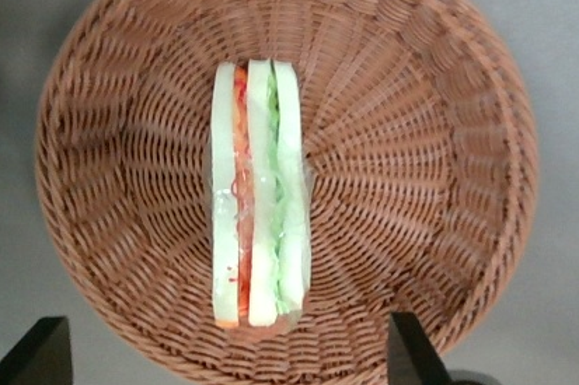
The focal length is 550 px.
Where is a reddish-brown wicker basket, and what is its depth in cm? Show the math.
Pixel: (440, 65)
Edges: (93, 306), (479, 17)
Span in pixels = sqrt((479 - 93)^2 + (306 - 17)^2) = 482 px
True span: about 28.7 cm
Distance = focal length * true span / span in pixels = 550 * 28.7 / 482 = 32.7 cm
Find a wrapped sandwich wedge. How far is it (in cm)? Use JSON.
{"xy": [258, 196], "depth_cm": 27.9}
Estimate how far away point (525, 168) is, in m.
0.300
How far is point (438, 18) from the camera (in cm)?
28.8
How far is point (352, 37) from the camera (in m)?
0.332
